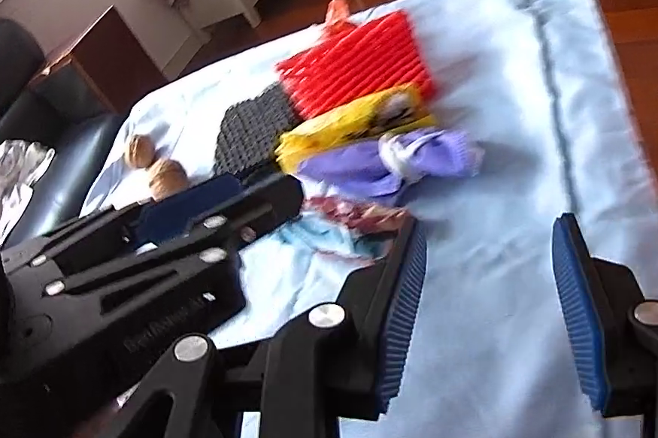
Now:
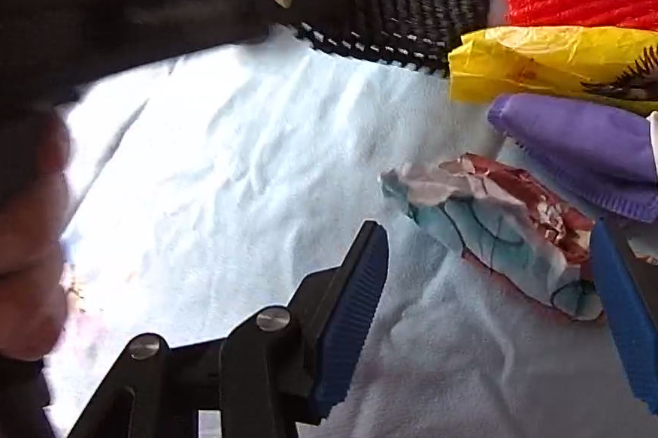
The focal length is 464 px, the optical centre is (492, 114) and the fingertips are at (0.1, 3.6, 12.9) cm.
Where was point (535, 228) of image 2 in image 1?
[330, 218]
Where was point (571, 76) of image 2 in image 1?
[337, 135]
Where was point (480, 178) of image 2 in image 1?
[306, 206]
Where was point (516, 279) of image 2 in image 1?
[339, 251]
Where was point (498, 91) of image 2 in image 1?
[302, 158]
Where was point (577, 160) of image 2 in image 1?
[346, 175]
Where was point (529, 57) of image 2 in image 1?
[312, 134]
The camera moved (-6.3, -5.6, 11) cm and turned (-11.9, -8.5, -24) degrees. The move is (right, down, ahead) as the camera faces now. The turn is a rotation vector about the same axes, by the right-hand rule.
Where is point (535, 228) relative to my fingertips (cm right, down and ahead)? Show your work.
Same point in image 1: (330, 218)
Lens distortion: small
Without the rotation = (330, 218) rotated by (11.9, 8.5, 24) degrees = (397, 64)
Disparity in y = 64 - 228 = -164 px
Pixels from centre = 64 - 114 = -50 px
Depth = (focal length · move down - pixels from centre · move ahead) / disparity = (464 · (-5.6) - (-50) · 11) / (-164) = (-2598.4 - (-550)) / (-164) = -2048.4 / (-164) = 12.5 cm
Right of the camera = (x - centre x) · depth / focal length = (535 - 492) · 12.5 / 464 = 1.2 cm
Down from the camera = (y - centre y) · depth / focal length = (228 - 114) · 12.5 / 464 = 3.1 cm
From the fingertips = (right, down, depth) - fingertips = (1.2, 3.1, 12.5) - (0.1, 3.6, 12.9) = (1.1, -0.5, -0.4) cm
Between the fingers? yes
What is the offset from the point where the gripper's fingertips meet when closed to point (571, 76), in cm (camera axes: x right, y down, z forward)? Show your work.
Same point in image 1: (337, 135)
Lens distortion: too large to triangulate
Estimated depth ≈ 14.9 cm
Right of the camera = (x - centre x) · depth / focal length = (571 - 492) · 14.9 / 464 = 2.5 cm
Down from the camera = (y - centre y) · depth / focal length = (76 - 114) · 14.9 / 464 = -1.2 cm
From the fingertips = (right, down, depth) - fingertips = (2.5, -1.2, 14.9) - (0.1, 3.6, 12.9) = (2.4, -4.8, 2.0) cm
Between the fingers? no
